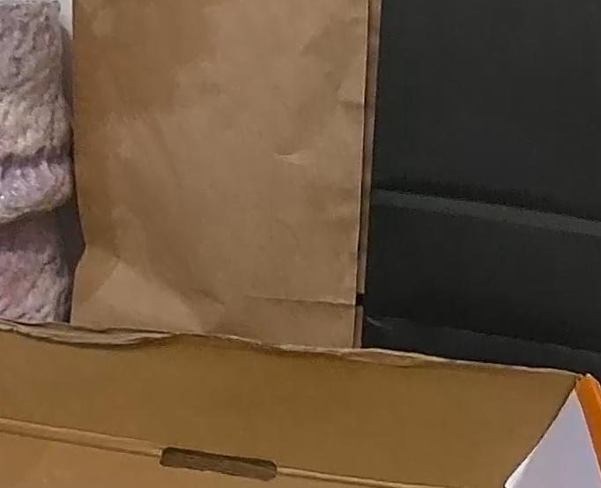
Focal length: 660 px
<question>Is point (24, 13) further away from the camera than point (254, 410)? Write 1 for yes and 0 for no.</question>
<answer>1</answer>
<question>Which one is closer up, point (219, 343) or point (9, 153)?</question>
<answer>point (219, 343)</answer>
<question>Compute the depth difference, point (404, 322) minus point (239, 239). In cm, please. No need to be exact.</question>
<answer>approximately -6 cm</answer>
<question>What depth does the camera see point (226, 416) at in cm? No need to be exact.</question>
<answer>approximately 29 cm</answer>
